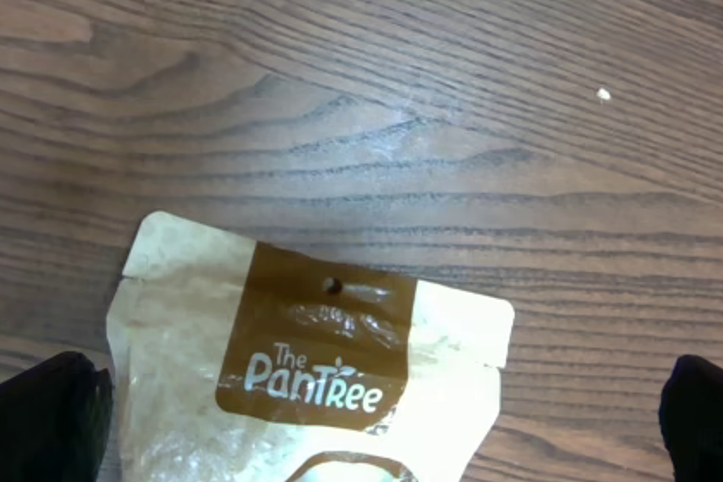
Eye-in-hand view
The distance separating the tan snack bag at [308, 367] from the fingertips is 4.6 in.
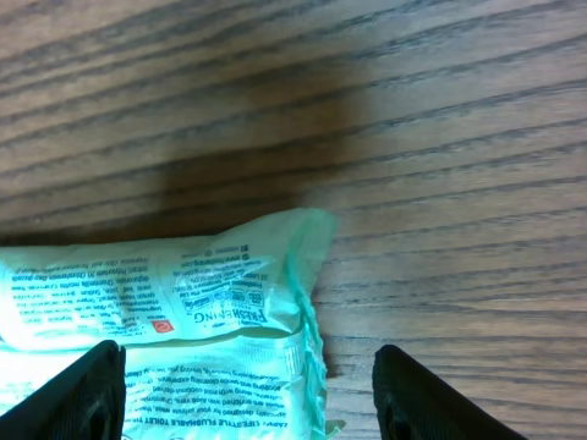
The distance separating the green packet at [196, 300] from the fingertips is 0.9 in.
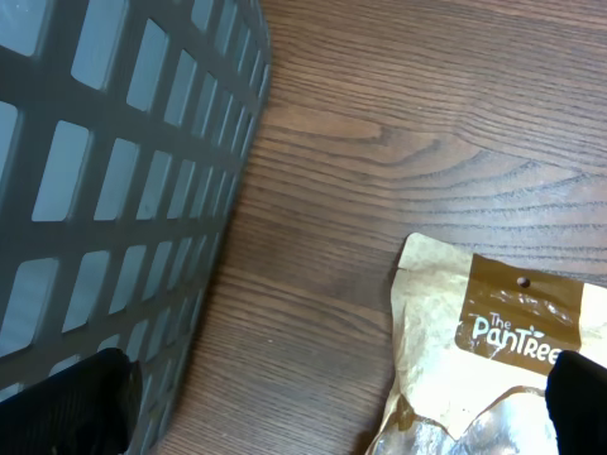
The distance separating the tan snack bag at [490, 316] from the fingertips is 7.1 in.
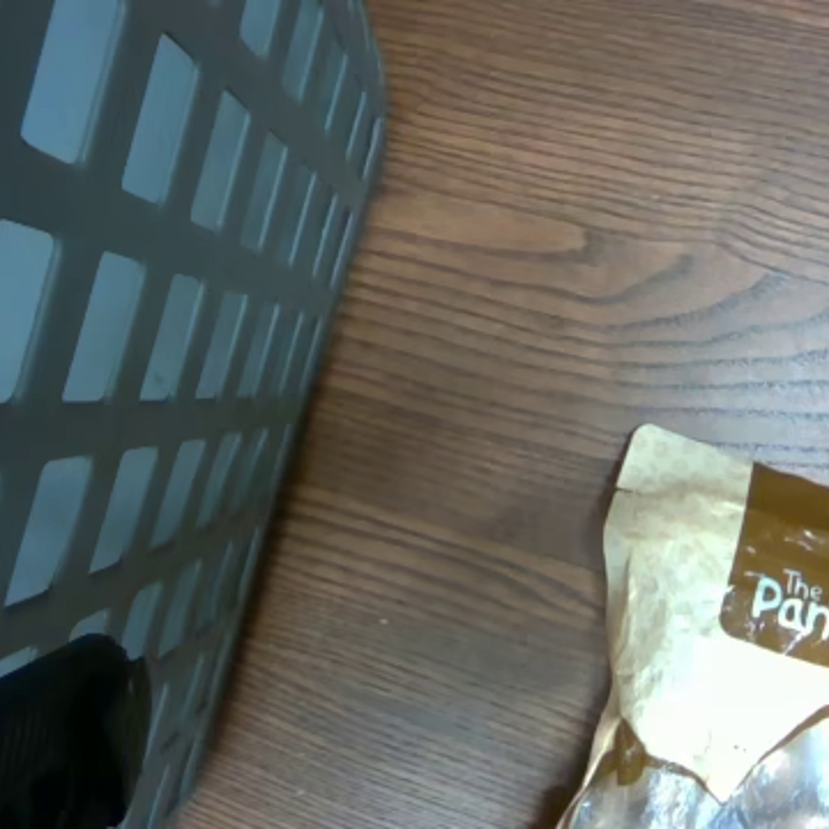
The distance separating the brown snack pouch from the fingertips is 7.1 in.
